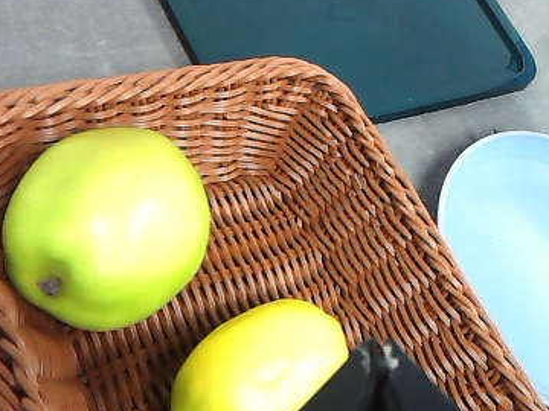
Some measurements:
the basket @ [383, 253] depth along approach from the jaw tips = 20.1 cm
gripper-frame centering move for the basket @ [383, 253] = 0.2 cm to the right / 6.3 cm down
